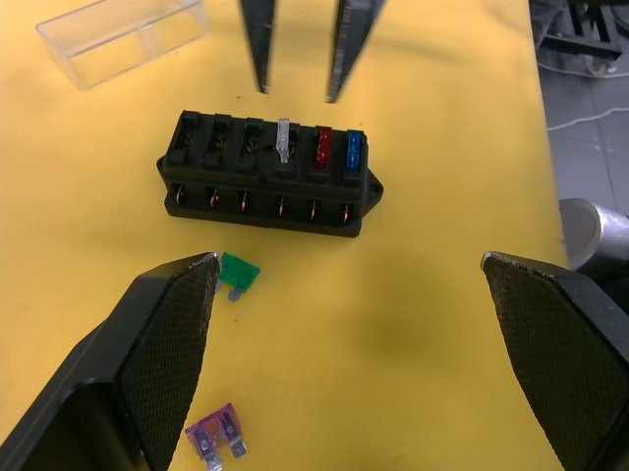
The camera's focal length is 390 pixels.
Say how far pixel (531,50) is from pixel (171,276). I need it in millimetres. Answer: That's roughly 304 mm.
From pixel (595,233), how far is pixel (304,239) in millimetres? Answer: About 314 mm.
What distance separates pixel (609,266) from the camera in millimetres? Answer: It's about 344 mm away.
depth of pixel (304,239)
I need it in millimetres. Answer: That's 187 mm.
how far is pixel (296,243) from pixel (609,266) in real life
I need it in millimetres. Answer: About 318 mm.
what depth is pixel (531,50) at
I need it in millimetres. Answer: 274 mm from the camera.
Depth order question: does pixel (595,233) come after pixel (296,243) going away from the camera? Answer yes or no. Answer: yes
Estimate how far from the lens pixel (289,249) is. I need it in millimetres. Answer: 184 mm.
